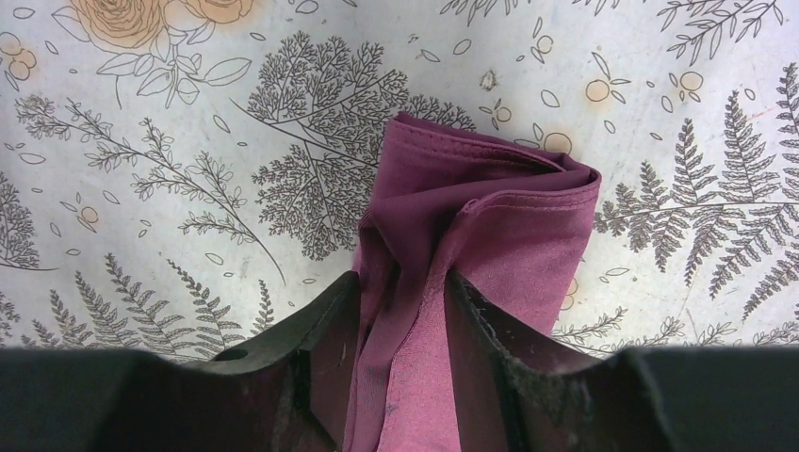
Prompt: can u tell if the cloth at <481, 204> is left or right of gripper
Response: Right.

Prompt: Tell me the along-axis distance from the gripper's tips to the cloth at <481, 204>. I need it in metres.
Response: 0.016 m.

